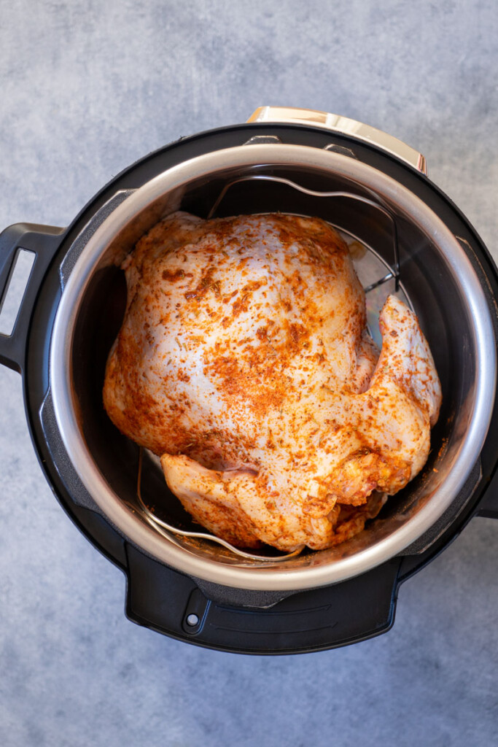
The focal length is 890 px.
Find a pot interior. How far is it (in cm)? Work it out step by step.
Position in the image: (352, 221)
Edge pixels: (74, 385), (466, 302)
Size in the image = √((466 - 74)² + (385 - 302)²) = 401 px
Actual size ≈ 21.2 cm
Depth = focal length × actual size / size in the image = 890 × 21.2 / 401 = 47.1 cm
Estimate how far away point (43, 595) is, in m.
0.563
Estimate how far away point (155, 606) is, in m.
0.454
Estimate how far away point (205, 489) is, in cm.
44.6
